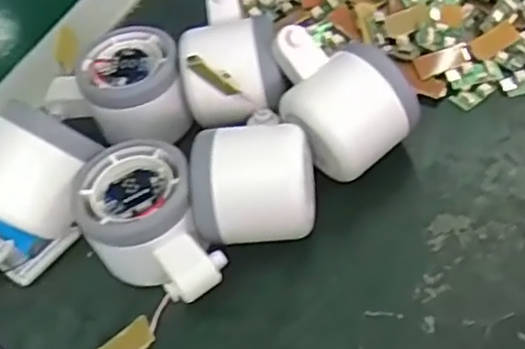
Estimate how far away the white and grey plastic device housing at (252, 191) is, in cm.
34.0
